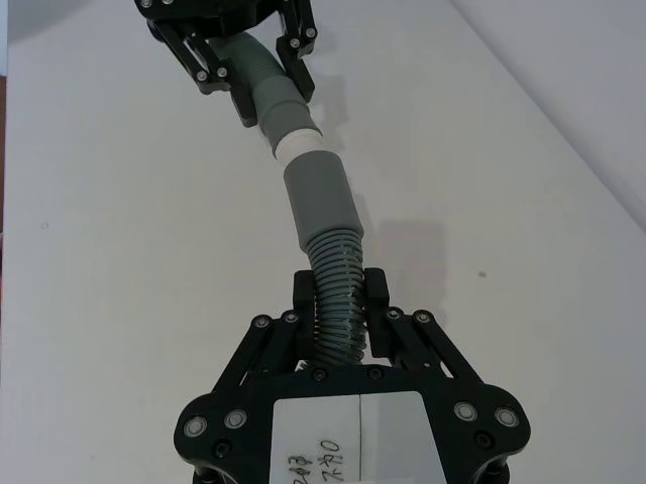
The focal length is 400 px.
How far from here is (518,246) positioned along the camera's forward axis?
0.29 meters

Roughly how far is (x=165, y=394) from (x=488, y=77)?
38.1 cm

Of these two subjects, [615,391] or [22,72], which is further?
[22,72]

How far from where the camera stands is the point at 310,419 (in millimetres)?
104

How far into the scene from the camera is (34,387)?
0.24m

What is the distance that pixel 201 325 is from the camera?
0.26m

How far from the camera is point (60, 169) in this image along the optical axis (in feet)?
1.05

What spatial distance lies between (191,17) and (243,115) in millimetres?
50

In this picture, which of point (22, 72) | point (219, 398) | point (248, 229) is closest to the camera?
point (219, 398)

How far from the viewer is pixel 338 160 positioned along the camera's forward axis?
17.9cm

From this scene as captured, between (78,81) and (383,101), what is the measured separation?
0.28 m

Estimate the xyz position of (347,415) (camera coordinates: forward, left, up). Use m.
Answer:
(0.104, -0.006, -0.046)

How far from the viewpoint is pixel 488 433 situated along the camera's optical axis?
10.0 centimetres

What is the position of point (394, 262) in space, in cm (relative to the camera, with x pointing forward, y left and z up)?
(28.2, -4.9, -1.5)

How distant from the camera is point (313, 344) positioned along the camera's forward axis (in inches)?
5.98

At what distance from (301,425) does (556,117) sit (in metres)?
0.37

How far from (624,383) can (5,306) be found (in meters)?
0.40

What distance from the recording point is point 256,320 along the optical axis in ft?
0.49

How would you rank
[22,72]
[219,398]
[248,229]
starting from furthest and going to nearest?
[22,72] > [248,229] > [219,398]

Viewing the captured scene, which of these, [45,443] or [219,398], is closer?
[219,398]

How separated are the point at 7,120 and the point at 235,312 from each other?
279 mm

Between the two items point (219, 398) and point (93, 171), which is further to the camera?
point (93, 171)

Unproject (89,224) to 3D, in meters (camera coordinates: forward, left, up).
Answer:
(0.296, 0.177, 0.013)
